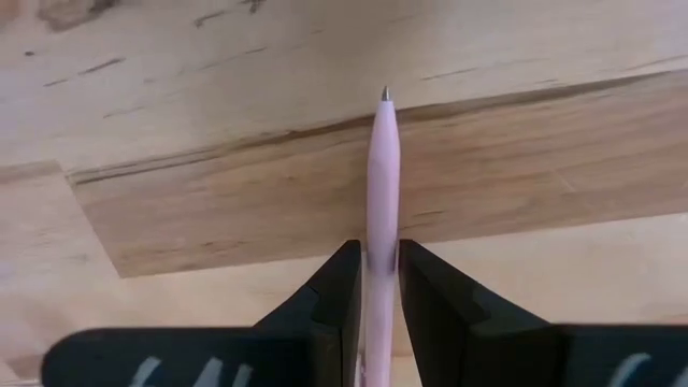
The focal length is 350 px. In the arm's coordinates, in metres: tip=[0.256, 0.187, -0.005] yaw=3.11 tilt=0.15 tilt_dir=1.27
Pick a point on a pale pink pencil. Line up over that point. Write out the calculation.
Pale pink pencil: at (383, 156)
Spot straight below the gripper: (384, 252)
Gap right in the image ~ -0.002 m
Gap up in the image ~ 0.033 m
Image right, in the arm's axes = (cos(yaw), sin(yaw)) = (cos(3.11), sin(3.11)) = (-1.000, 0.032)
Image up, in the arm's axes = (-sin(yaw), cos(yaw)) = (-0.032, -1.000)
Move = gap right * image right + gap up * image up = -0.002 * (-1.000, 0.032) + 0.033 * (-0.032, -1.000) = (0.001, -0.033) m
New position = tip + move = (0.256, 0.187) + (0.001, -0.033) = (0.257, 0.154) m
Length of the move = sqrt(0.001**2 + (-0.033)**2) = 0.033 m
Lined up already (within 0.02 m)? 0.033 >= 0.02, so no
